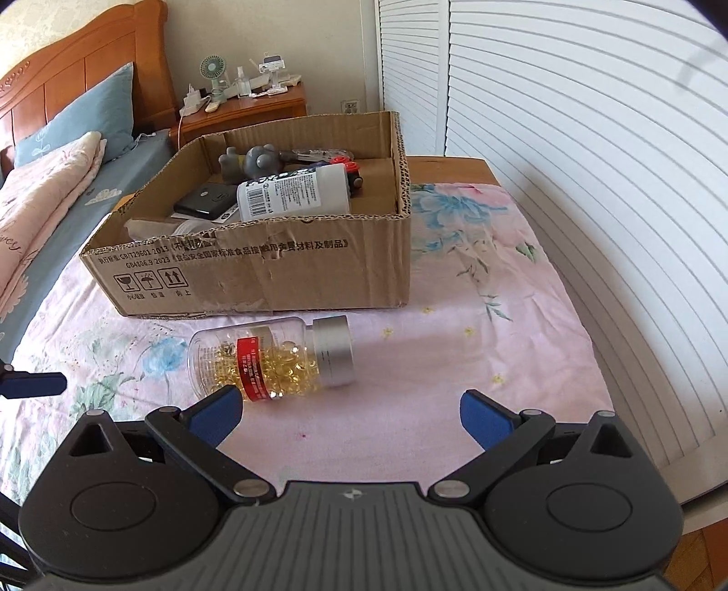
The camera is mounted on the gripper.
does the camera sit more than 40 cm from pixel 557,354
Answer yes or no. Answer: no
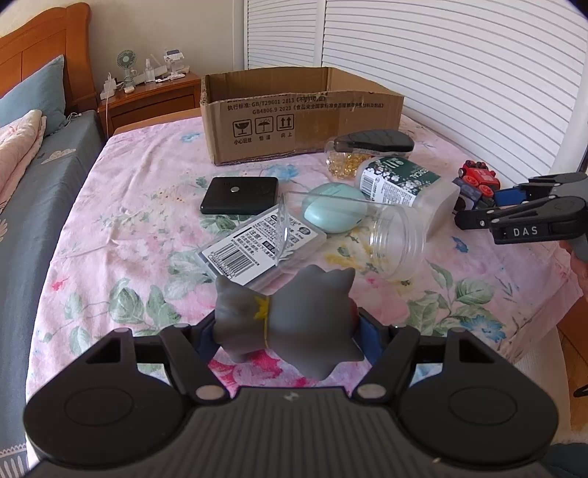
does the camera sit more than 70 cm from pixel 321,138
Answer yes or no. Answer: no
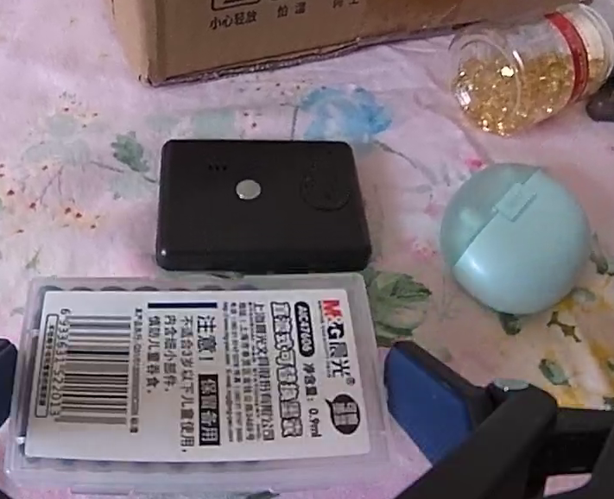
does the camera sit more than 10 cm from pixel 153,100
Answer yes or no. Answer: yes
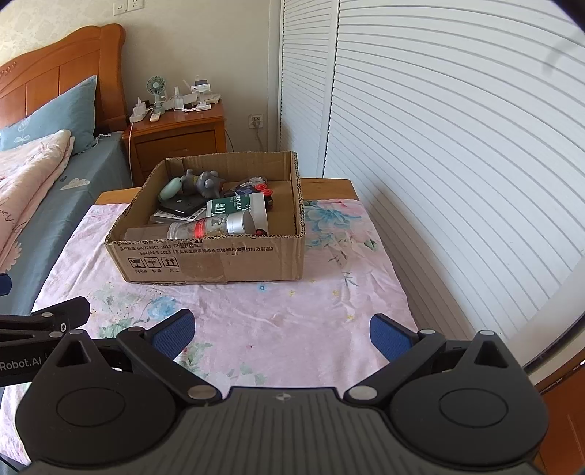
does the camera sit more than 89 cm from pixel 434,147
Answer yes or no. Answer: no
